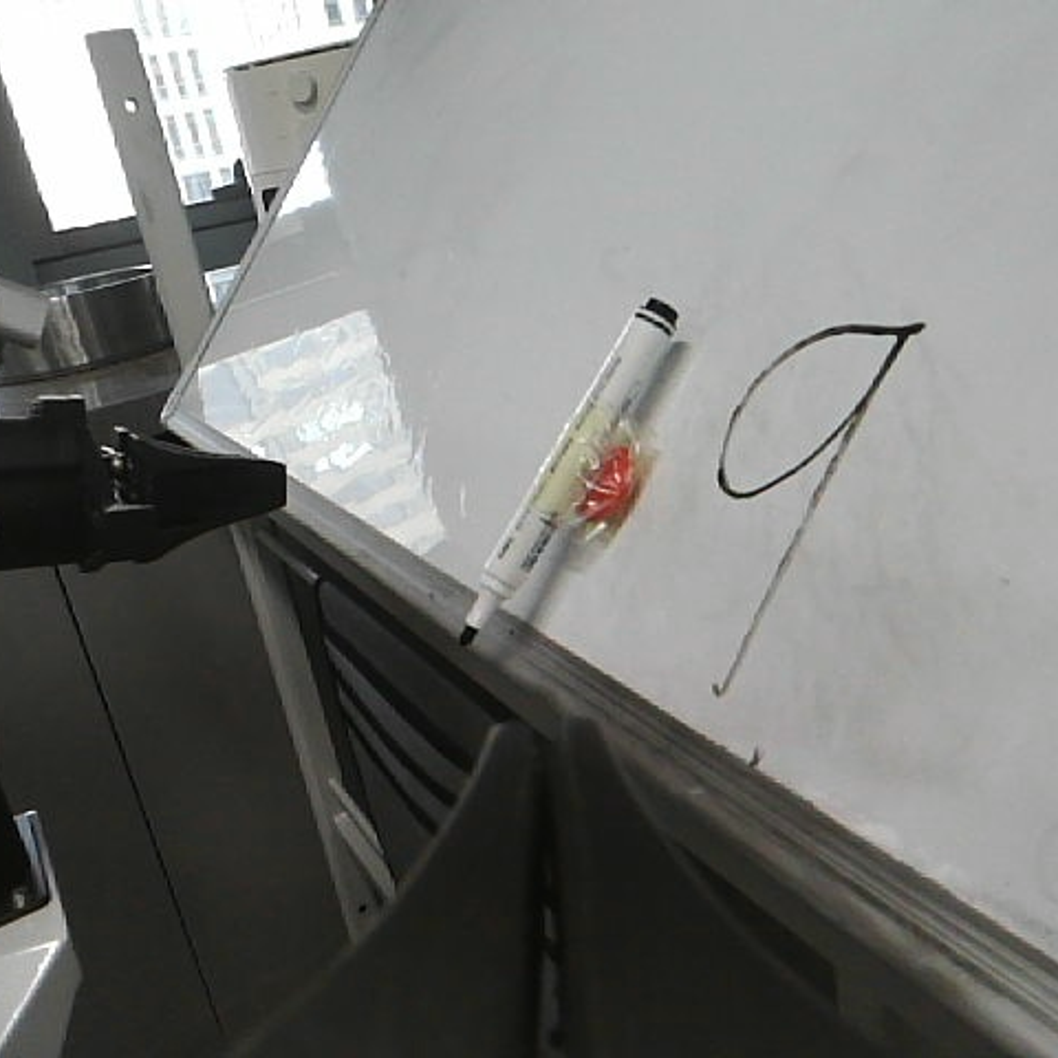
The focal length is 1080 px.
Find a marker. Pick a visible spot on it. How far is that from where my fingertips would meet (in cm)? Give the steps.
Where the fingertips would meet: pixel (548, 799), depth ~ 11.7 cm
Marker: pixel (633, 362), depth ~ 39.3 cm
Ahead = object depth - fingertip depth = 39.3 - 11.7 = 27.6 cm
Right of the fingertips ~ 3.3 cm
Down from the fingertips ~ -8.4 cm
Distance = sqrt(ahead**2 + right**2 + down**2) = sqrt(27.6**2 + 3.3**2 + (-8.4)**2) = 29.0 cm
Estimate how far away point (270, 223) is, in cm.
87.7
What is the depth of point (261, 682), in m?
1.078
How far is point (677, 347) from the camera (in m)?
0.396
